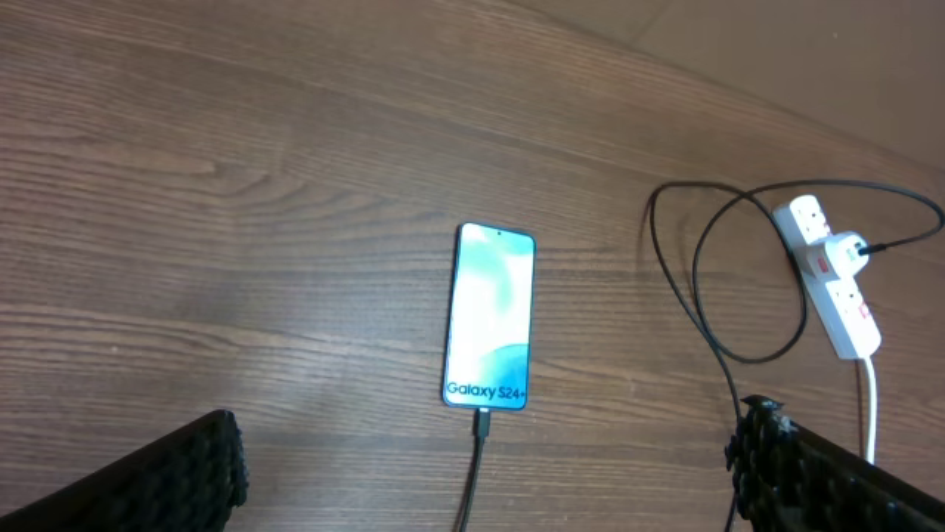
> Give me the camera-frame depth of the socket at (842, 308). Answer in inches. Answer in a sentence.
Relative to the camera, the socket at (842, 308) sits at a depth of 22.6 in.
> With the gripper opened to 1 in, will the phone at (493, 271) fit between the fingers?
no
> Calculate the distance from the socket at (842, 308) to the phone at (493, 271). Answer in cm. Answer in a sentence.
The direct distance between the socket at (842, 308) and the phone at (493, 271) works out to 45.4 cm.
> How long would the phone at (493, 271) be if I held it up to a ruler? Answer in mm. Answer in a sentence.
The span of the phone at (493, 271) along its longest direction is 156 mm.
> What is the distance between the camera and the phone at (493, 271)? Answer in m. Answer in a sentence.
In this image, the depth of the phone at (493, 271) is roughly 0.429 m.
